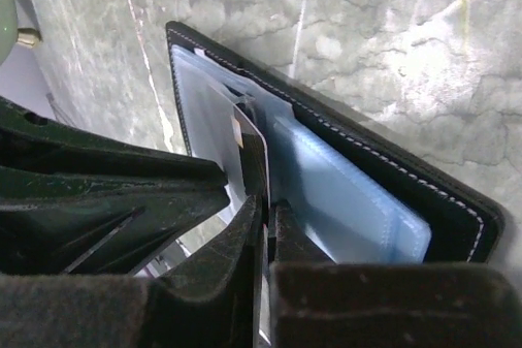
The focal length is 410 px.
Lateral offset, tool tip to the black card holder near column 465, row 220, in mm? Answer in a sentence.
The horizontal offset in the image from the tool tip to the black card holder near column 465, row 220 is 45 mm right.
